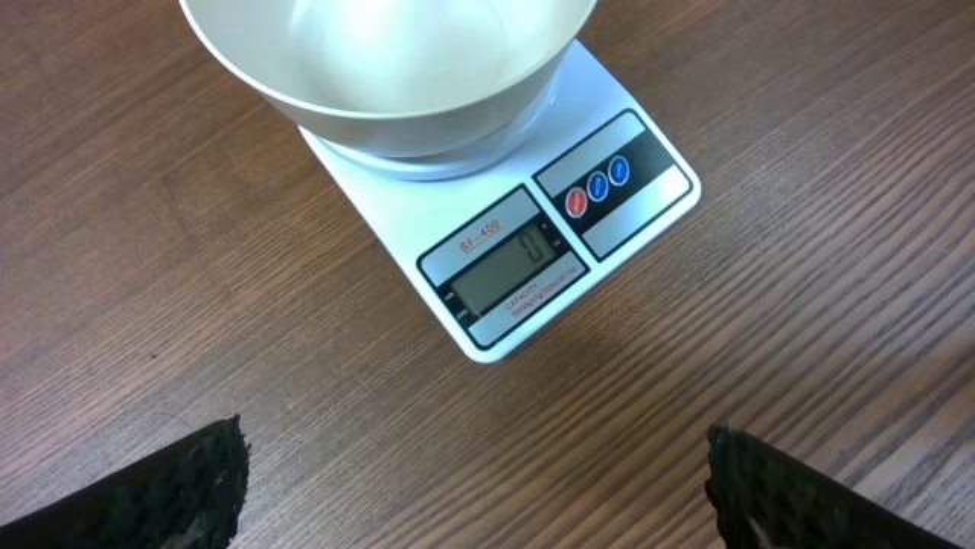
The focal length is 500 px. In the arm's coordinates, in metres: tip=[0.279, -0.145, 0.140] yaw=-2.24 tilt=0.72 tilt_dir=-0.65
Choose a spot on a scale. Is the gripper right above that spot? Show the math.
Scale: at (537, 206)
Where the gripper would land: (490, 425)
Offset right in the picture ≈ 0.023 m
Offset up in the picture ≈ 0.106 m
Picture right, in the arm's axes = (cos(yaw), sin(yaw)) = (cos(-2.24), sin(-2.24)) = (-0.620, -0.784)
Picture up, in the arm's axes = (-sin(yaw), cos(yaw)) = (0.784, -0.620)
Move = offset right * picture right + offset up * picture up = 0.023 * (-0.620, -0.784) + 0.106 * (0.784, -0.620) = (0.069, -0.084) m
New position = tip + move = (0.279, -0.145) + (0.069, -0.084) = (0.348, -0.229) m
Distance to move = sqrt(0.069^2 + (-0.084)^2) = 0.109 m
Lined up (within 0.02 m)? 0.109 >= 0.02, so no
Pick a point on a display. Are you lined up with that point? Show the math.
Display: at (526, 252)
Where the gripper would land: (490, 425)
Offset right in the picture ≈ 0.017 m
Offset up in the picture ≈ 0.083 m
Picture right, in the arm's axes = (cos(yaw), sin(yaw)) = (cos(-2.24), sin(-2.24)) = (-0.620, -0.784)
Picture up, in the arm's axes = (-sin(yaw), cos(yaw)) = (0.784, -0.620)
Move = offset right * picture right + offset up * picture up = 0.017 * (-0.620, -0.784) + 0.083 * (0.784, -0.620) = (0.055, -0.065) m
New position = tip + move = (0.279, -0.145) + (0.055, -0.065) = (0.334, -0.210) m
Distance to move = sqrt(0.055^2 + (-0.065)^2) = 0.085 m
Lined up (within 0.02 m)? 0.085 >= 0.02, so no
